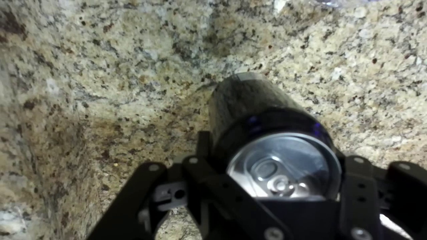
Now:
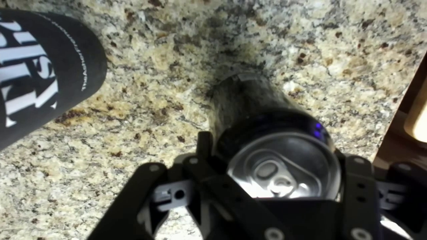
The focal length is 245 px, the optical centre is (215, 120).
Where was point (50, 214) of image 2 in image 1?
out of view
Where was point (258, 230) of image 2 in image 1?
on the gripper
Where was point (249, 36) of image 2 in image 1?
hidden
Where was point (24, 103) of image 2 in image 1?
out of view
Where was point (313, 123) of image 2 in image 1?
on the gripper
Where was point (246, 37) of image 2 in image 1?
hidden
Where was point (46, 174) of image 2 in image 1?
out of view
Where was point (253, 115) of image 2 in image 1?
moved
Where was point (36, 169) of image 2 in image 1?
out of view
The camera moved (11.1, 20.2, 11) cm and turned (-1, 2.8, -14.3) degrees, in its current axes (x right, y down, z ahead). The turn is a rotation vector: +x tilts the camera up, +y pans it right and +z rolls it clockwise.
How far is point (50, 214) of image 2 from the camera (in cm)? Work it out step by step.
Match in image 1: out of view, so can't triangulate
Estimated depth ≈ 26.0 cm
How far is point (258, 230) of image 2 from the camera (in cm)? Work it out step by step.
Match in image 1: it moves with the camera, so can't triangulate
Estimated depth ≈ 7.1 cm
